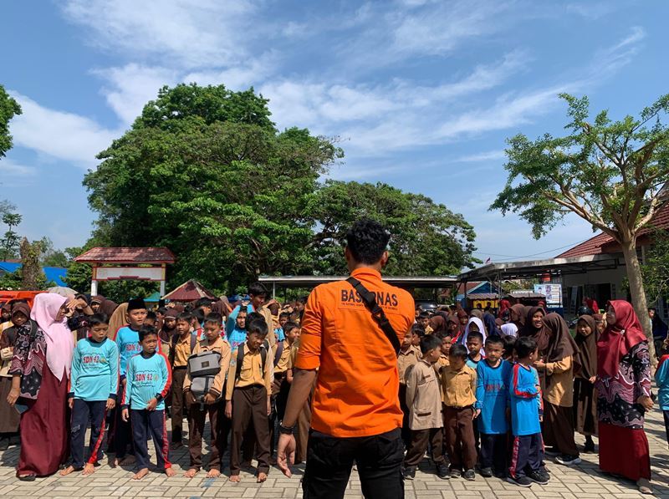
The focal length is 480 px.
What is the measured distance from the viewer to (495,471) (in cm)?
484

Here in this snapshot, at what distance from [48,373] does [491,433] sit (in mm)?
4514

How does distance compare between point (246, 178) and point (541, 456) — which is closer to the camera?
point (541, 456)

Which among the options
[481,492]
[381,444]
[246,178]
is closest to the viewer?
[381,444]

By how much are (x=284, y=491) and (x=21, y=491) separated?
2.42 metres

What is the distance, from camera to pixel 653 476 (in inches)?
189

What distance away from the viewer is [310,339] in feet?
7.49

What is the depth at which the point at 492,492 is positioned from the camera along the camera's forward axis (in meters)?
4.38

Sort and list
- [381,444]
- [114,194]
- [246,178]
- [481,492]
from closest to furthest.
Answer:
[381,444] < [481,492] < [246,178] < [114,194]

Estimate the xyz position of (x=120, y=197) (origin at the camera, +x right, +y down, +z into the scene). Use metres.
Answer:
(-10.71, -2.60, 23.97)

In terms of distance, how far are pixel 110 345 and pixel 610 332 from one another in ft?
16.9

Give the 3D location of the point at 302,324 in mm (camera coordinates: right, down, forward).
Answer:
(-156, 364, 2316)

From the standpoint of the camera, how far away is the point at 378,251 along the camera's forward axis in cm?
248

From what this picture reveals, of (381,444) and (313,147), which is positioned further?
(313,147)

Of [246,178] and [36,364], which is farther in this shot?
[246,178]

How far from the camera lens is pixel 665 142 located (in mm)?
9812

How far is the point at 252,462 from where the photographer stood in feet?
17.2

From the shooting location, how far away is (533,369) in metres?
4.84

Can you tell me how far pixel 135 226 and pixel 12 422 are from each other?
2122 centimetres

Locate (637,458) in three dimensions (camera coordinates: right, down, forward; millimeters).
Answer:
(2840, 1958, 4480)

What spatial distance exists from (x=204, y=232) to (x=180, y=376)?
39.0 feet

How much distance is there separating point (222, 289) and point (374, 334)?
18.6 meters

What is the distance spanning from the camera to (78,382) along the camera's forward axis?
4.88 m
